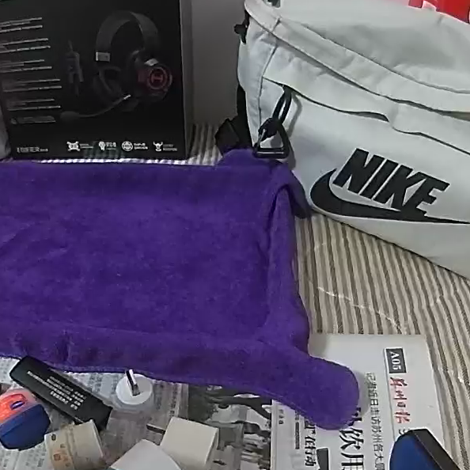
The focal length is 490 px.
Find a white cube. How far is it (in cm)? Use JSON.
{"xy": [191, 445], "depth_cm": 26.4}
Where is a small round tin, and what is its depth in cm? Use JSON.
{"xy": [17, 414], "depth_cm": 28.4}
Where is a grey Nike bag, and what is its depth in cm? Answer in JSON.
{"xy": [452, 149], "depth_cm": 32.6}
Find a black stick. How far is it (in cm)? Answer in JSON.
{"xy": [60, 390], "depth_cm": 30.9}
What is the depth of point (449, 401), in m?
0.298
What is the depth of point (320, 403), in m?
0.285
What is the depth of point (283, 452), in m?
0.283
